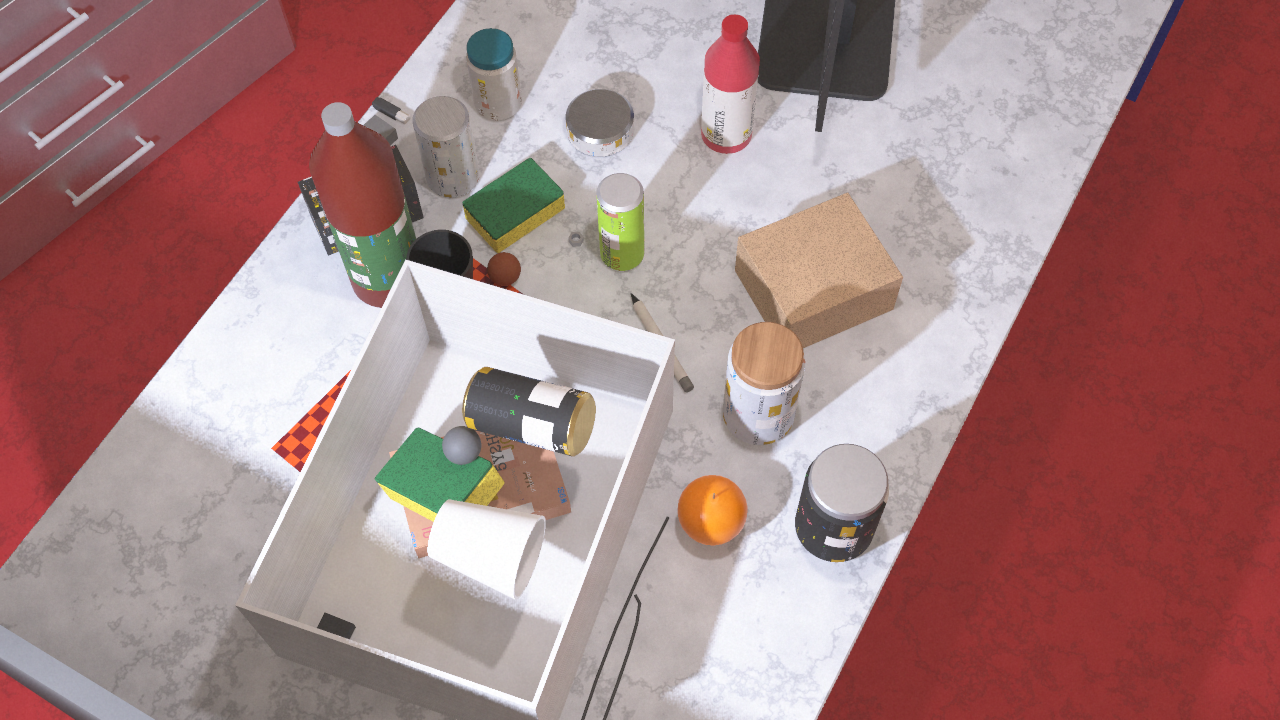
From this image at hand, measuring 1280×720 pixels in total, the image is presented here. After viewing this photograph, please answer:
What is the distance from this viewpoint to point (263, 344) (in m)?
1.644

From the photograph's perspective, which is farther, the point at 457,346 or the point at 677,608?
the point at 457,346

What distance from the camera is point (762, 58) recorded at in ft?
5.981

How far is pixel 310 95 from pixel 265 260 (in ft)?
3.192

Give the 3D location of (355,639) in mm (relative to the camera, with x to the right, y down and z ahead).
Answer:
(-297, 292, 1476)

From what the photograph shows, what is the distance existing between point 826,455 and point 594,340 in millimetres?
273

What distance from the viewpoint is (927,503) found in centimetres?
220.6

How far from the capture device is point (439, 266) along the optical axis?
163.3cm

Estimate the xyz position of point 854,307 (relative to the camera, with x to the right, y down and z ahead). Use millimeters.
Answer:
(243, -59, 1604)

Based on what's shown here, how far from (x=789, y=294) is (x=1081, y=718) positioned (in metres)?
0.889

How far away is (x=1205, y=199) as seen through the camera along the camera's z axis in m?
2.467

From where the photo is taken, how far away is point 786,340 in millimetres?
1472

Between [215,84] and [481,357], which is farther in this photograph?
[215,84]

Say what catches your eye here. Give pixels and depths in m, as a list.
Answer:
- bottle (730, 88): 1.652 m
- can (529, 411): 1.398 m

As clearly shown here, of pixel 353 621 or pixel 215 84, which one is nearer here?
pixel 353 621

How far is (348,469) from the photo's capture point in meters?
1.500

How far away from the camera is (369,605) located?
149.3 cm

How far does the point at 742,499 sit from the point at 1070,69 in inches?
30.02
